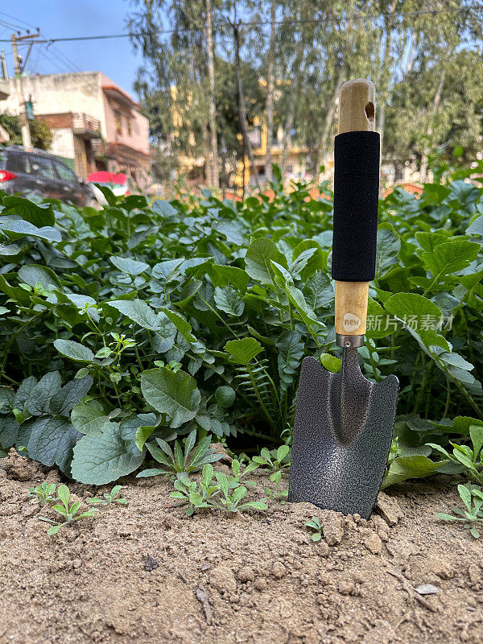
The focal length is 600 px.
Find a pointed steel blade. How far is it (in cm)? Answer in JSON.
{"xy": [341, 437], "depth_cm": 45.6}
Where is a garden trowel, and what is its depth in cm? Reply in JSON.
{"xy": [346, 394], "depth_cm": 46.0}
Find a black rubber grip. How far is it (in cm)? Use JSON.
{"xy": [356, 206], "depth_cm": 41.4}
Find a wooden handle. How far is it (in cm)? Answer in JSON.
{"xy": [354, 121], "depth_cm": 40.6}
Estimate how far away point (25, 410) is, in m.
0.502
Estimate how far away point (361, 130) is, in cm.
40.7
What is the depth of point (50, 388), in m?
0.511
